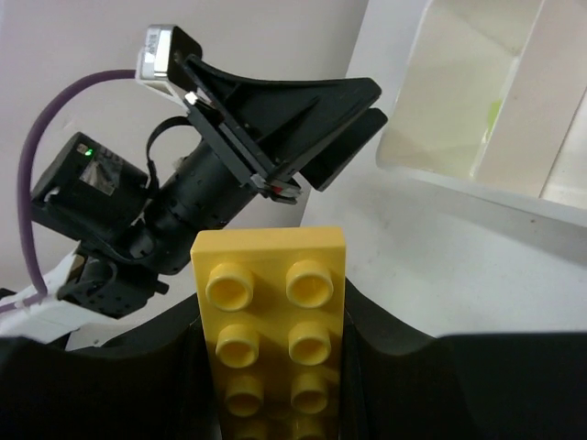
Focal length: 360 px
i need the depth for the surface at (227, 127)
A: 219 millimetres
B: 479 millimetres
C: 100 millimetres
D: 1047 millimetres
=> A
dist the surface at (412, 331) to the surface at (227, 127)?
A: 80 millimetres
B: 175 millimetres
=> B
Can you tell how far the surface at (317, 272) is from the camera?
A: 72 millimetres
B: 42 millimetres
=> A
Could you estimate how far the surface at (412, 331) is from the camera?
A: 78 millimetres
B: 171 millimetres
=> A
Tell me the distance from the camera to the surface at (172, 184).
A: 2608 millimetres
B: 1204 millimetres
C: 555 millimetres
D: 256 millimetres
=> D
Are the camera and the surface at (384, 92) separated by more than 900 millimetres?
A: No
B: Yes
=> A
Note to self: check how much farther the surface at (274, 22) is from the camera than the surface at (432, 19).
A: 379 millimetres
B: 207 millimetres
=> A
